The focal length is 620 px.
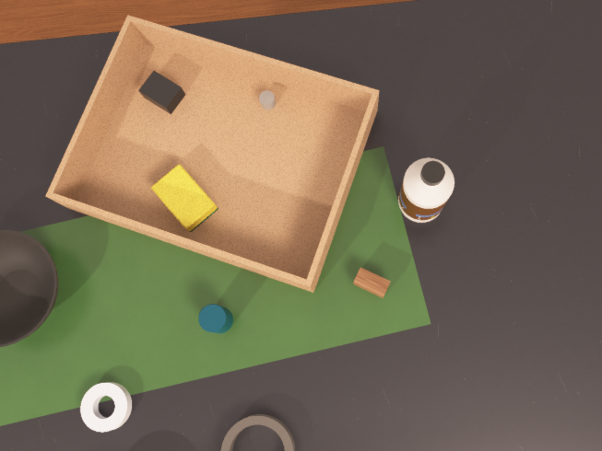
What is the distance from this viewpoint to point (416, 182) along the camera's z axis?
805 mm

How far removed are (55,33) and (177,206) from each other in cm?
142.4

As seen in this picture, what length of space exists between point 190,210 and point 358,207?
24.9 cm

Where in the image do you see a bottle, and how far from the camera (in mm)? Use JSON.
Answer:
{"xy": [425, 190], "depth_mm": 800}

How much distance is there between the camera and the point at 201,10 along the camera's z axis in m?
2.026

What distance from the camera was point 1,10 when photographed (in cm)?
208.5

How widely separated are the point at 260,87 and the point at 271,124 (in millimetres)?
65

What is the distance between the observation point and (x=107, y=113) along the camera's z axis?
3.171ft

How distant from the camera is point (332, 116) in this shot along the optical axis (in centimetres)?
96.0

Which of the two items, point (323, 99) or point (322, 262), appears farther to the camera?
point (323, 99)

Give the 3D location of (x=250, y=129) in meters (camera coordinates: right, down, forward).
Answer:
(-0.079, -0.150, 0.967)

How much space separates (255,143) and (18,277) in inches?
16.09

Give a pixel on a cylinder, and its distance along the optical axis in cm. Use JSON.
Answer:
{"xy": [267, 100], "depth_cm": 95.2}

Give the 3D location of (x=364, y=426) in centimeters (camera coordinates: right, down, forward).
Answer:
(8.9, 28.1, 86.4)

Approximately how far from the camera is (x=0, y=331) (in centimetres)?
91.4

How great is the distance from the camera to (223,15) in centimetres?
201.6

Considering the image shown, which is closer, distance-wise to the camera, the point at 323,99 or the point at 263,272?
the point at 263,272

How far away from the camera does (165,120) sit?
98.1 centimetres

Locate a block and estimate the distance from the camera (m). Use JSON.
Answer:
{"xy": [162, 92], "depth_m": 0.960}
